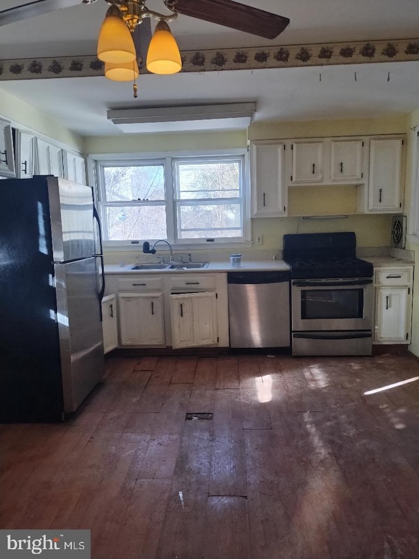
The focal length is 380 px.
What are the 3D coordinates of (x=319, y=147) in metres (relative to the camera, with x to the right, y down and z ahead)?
(1.11, -1.33, 3.85)

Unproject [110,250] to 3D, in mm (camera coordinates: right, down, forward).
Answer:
(-1148, -343, 4453)

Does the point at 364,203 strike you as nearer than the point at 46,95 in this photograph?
No

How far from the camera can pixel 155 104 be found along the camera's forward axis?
3354 mm

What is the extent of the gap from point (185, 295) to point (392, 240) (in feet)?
7.70

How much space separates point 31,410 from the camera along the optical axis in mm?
2645

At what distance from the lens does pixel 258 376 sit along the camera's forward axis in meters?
3.37

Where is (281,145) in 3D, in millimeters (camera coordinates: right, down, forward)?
(733, -1360, 3873)

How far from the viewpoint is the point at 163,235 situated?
445 cm

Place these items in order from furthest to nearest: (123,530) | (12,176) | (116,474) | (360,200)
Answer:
(360,200) > (12,176) > (116,474) > (123,530)

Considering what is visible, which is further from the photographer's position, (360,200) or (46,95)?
(360,200)

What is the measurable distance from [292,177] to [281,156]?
0.79 ft

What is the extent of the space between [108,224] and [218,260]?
1374 mm

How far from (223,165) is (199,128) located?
647 millimetres

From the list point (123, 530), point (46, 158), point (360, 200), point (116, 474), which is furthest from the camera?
point (360, 200)

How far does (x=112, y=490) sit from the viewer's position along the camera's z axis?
6.35 feet

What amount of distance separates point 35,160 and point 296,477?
10.0 ft

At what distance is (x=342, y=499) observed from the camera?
1828 mm

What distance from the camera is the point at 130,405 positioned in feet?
9.36

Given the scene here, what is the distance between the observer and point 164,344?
391cm

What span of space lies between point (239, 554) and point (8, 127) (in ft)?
10.0

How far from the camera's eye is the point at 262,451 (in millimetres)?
2242

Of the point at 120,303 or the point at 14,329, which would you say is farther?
the point at 120,303
